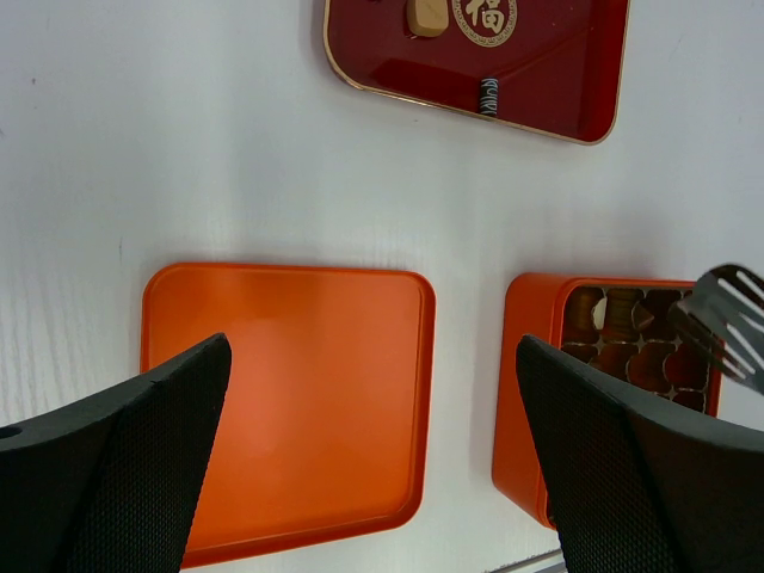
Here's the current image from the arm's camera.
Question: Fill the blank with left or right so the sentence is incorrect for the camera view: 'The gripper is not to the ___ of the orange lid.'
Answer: Right

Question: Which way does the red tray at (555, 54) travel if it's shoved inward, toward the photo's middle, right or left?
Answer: Left

